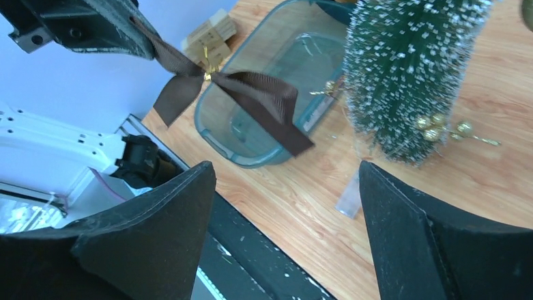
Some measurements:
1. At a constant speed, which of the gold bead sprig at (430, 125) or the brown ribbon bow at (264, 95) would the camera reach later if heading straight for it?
the gold bead sprig
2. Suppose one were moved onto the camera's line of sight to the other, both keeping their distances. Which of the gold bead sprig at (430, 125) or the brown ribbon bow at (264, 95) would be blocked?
the gold bead sprig
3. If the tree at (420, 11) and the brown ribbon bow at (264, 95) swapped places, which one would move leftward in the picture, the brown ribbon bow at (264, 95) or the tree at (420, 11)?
the tree
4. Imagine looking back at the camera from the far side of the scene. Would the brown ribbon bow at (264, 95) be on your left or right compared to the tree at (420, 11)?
right
